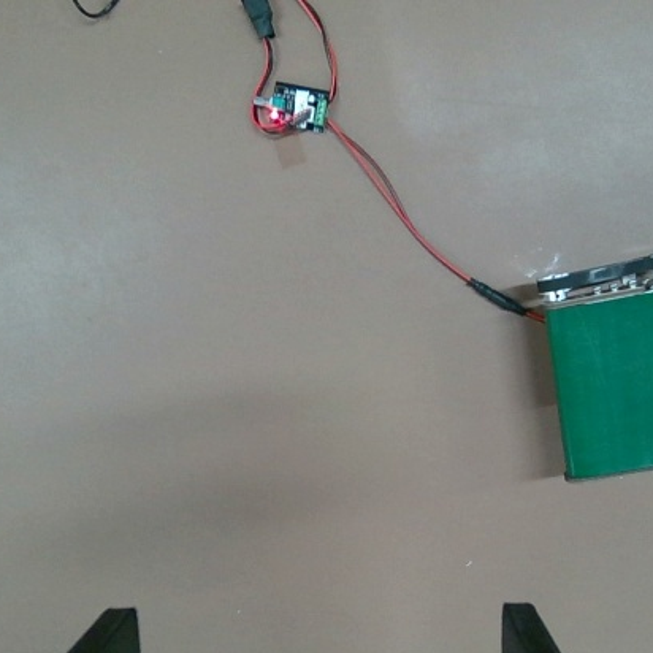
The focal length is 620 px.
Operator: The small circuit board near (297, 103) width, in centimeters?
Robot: Probably around 3.5 cm.
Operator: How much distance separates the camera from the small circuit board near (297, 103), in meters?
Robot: Close to 0.532 m.
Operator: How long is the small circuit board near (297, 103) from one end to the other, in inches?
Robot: I make the small circuit board near (297, 103) about 2.1 in.
